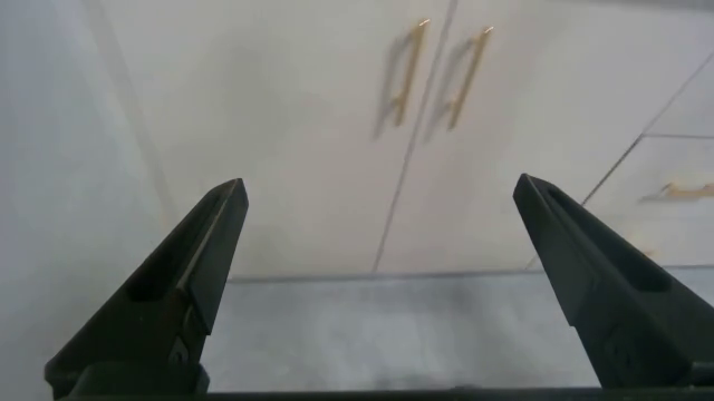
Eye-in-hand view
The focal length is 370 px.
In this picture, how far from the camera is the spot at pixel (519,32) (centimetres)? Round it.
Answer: about 43 cm
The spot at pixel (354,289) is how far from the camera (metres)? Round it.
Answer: about 0.90 m
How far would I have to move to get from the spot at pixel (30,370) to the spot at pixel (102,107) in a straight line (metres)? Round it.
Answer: about 0.29 m
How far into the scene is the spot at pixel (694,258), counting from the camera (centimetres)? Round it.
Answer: about 101 cm
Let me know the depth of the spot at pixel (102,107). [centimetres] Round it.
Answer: about 44 cm
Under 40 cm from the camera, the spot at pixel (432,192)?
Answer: no
